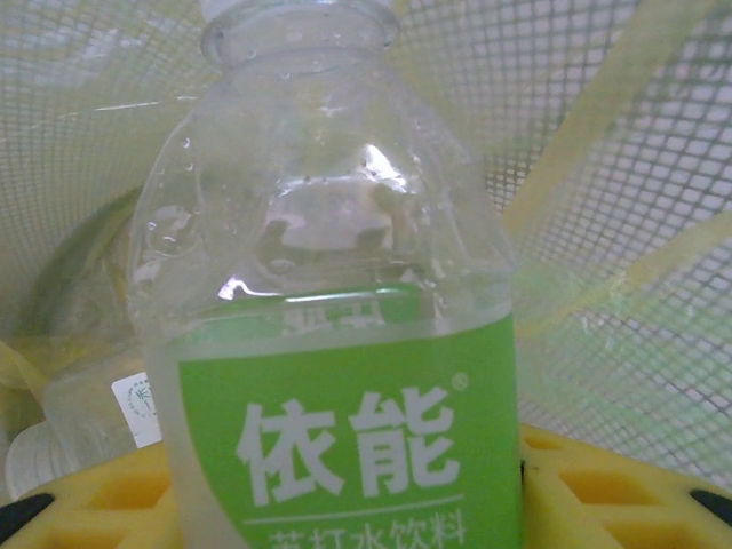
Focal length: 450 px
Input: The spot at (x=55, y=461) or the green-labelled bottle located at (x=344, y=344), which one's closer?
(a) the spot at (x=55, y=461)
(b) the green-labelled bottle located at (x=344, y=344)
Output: (b) the green-labelled bottle located at (x=344, y=344)
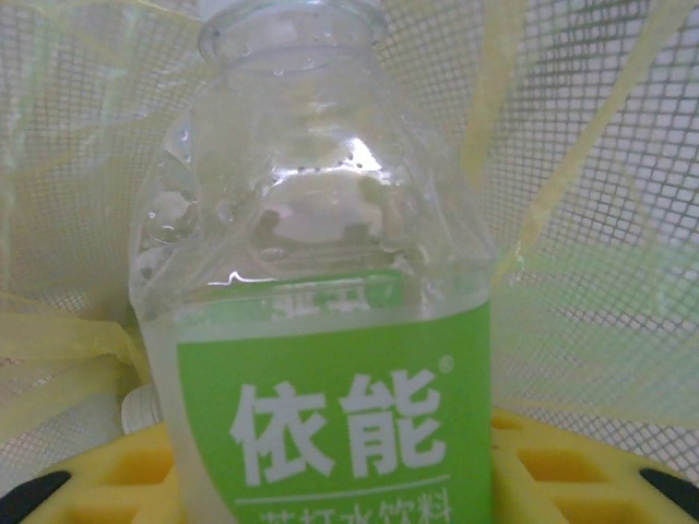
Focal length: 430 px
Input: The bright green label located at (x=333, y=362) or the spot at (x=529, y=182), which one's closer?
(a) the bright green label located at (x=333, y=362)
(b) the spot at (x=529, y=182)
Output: (a) the bright green label located at (x=333, y=362)
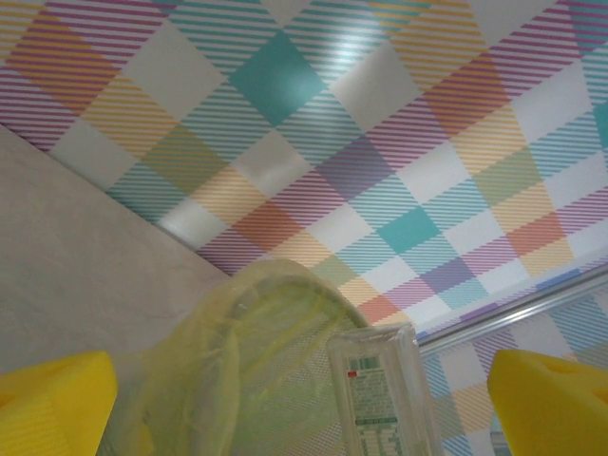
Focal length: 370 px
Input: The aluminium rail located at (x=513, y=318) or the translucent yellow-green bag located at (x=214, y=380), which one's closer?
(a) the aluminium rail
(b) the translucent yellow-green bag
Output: (b) the translucent yellow-green bag
